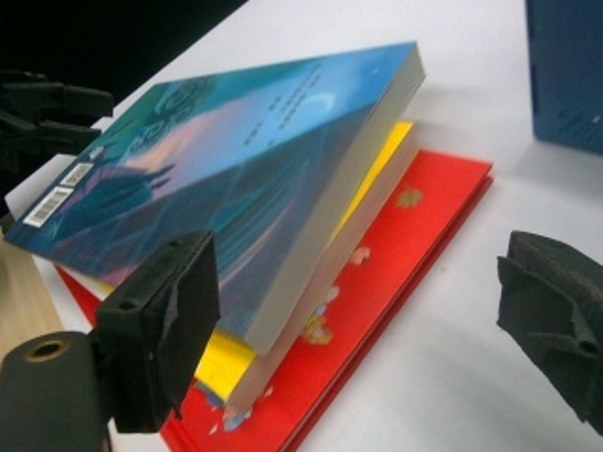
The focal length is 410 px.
the spot at pixel (247, 78) distance from lens: 269 millimetres.
camera depth of the spot at pixel (434, 23): 305 millimetres.
nearer the camera, the spot at pixel (146, 353) or the spot at pixel (560, 415): The spot at pixel (146, 353).
the spot at pixel (108, 283) distance from lens: 201 millimetres.
